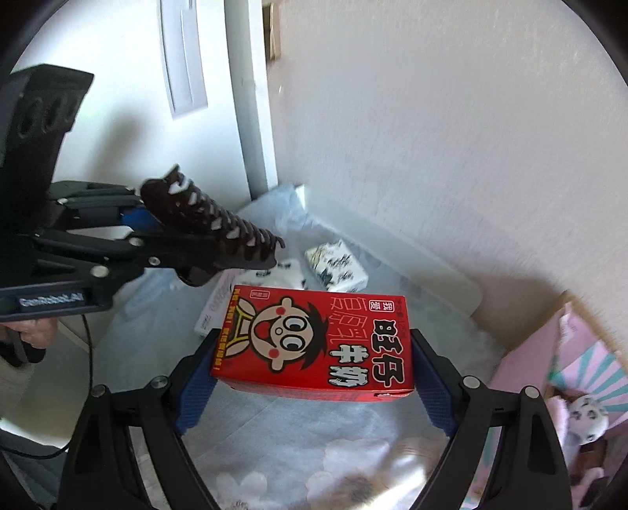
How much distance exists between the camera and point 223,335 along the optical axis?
0.312 feet

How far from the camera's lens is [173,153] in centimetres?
23.4

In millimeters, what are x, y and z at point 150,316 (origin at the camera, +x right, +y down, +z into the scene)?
(-192, 61, 230)

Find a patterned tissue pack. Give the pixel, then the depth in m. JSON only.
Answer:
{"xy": [338, 267], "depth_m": 0.240}

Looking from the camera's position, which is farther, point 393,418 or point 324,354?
point 393,418

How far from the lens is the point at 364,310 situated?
0.103m

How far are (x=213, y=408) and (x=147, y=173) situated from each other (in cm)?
26.8

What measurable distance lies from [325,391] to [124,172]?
0.300 m

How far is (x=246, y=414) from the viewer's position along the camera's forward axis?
0.546ft

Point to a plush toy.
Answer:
[585,420]

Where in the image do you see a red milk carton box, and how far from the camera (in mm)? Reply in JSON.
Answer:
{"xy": [318, 341], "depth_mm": 93}

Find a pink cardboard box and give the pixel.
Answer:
(557, 353)

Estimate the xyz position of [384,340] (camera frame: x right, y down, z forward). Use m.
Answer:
(0.029, 0.032, 0.093)

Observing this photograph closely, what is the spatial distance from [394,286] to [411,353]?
0.566 ft

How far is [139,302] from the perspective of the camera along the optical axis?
23.9 centimetres

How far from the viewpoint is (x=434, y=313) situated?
0.754ft

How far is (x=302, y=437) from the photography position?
6.06 inches

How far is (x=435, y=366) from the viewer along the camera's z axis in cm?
7.6

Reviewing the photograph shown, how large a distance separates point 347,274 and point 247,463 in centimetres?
19.9

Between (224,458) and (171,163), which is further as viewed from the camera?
(171,163)

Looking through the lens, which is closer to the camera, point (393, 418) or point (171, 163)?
point (393, 418)

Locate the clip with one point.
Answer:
[220, 226]
